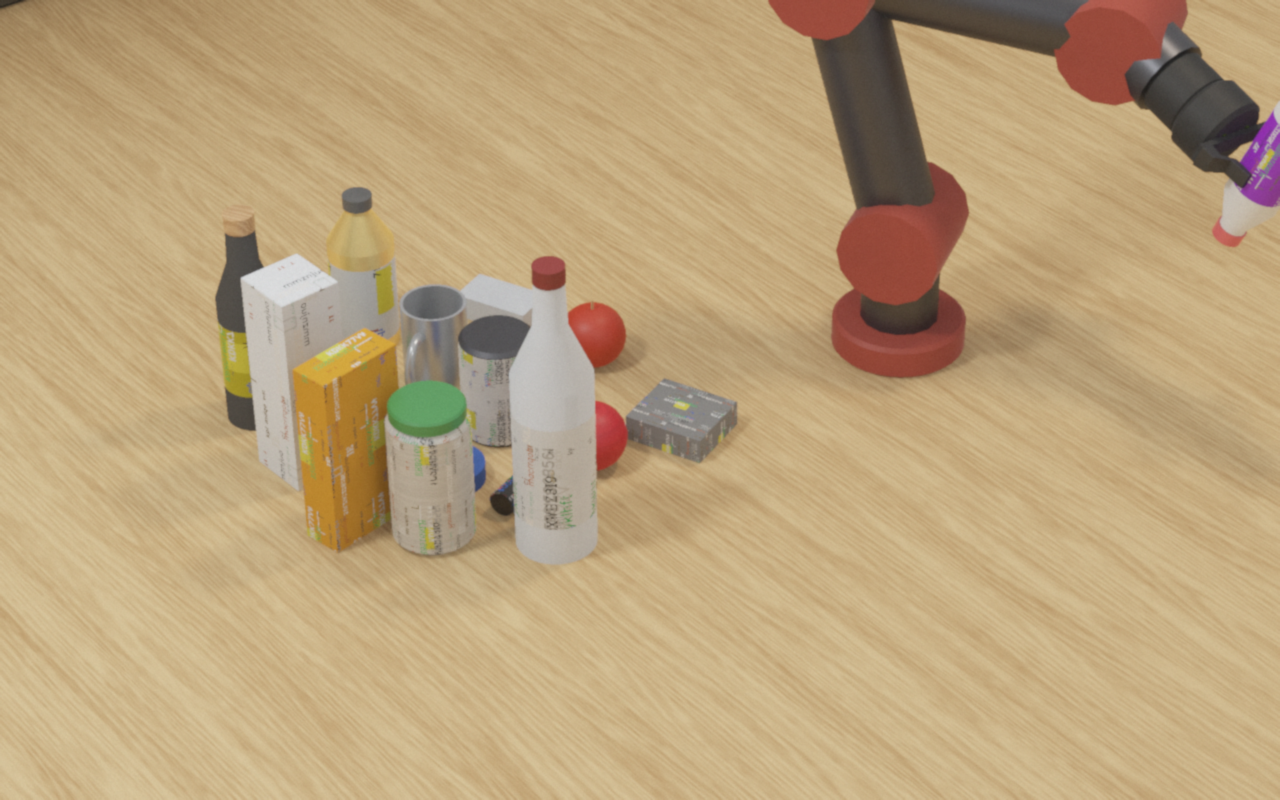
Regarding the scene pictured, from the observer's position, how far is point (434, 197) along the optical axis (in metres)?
3.232

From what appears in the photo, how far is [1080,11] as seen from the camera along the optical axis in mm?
2758

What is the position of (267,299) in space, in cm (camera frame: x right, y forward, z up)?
(-34.0, 268.8, 9.2)

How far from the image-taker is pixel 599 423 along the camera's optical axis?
2780mm

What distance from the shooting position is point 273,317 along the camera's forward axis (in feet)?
8.836

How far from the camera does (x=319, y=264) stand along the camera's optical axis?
312.2cm

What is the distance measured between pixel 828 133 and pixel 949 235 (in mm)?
479

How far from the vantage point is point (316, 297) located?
269.7 centimetres

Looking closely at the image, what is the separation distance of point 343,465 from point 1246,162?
0.875 metres

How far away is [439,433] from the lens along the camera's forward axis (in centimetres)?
263.3

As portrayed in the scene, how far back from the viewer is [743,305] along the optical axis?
305.1 cm

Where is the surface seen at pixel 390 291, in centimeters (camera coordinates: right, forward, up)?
(-25.0, 295.2, 10.9)

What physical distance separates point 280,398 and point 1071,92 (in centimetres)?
112.5

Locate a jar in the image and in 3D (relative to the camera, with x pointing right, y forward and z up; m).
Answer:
(430, 468), at (-0.188, 2.648, -0.062)

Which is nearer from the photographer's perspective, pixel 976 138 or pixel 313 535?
pixel 313 535

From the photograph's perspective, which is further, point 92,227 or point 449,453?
point 92,227

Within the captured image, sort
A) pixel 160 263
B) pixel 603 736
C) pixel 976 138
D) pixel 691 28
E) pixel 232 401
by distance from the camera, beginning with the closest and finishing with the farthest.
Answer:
pixel 603 736 < pixel 232 401 < pixel 160 263 < pixel 976 138 < pixel 691 28

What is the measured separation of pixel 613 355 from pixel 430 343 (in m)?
0.192
